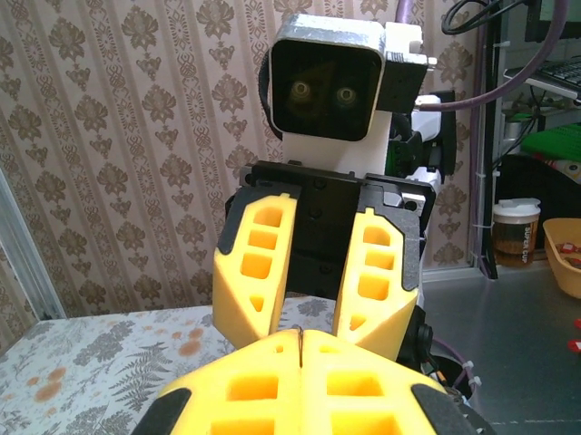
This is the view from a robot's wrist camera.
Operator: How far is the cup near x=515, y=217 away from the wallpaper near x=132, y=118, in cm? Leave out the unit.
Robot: 79.0
